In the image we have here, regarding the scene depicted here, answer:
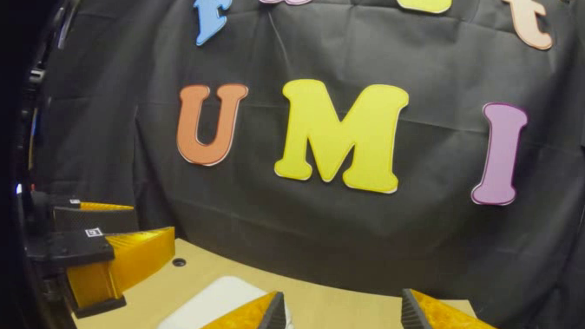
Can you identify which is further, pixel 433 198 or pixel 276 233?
pixel 276 233

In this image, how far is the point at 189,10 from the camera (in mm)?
1033

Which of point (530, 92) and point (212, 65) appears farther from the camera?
point (212, 65)

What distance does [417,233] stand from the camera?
27.84 inches

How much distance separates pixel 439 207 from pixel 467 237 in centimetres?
15.5

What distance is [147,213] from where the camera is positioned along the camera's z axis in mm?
1137

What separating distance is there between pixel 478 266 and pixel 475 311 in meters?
0.207

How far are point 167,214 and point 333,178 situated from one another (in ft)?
2.379

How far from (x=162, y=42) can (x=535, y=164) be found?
1.526 metres

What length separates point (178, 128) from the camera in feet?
3.358

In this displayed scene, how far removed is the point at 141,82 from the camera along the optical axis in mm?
1111

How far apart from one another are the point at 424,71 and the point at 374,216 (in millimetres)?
483

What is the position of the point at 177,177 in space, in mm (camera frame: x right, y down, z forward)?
(-446, 44, 1040)

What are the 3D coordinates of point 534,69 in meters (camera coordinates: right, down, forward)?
(0.696, -0.364, 0.584)

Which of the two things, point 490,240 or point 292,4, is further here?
point 292,4

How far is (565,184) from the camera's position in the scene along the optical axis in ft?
1.904

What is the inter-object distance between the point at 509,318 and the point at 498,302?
0.123m

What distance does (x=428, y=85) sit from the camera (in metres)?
0.690

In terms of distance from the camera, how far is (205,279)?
31.41 inches

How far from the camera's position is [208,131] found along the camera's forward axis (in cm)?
97.0

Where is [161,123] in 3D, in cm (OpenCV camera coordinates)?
(-53.1, -19.9, 106.3)
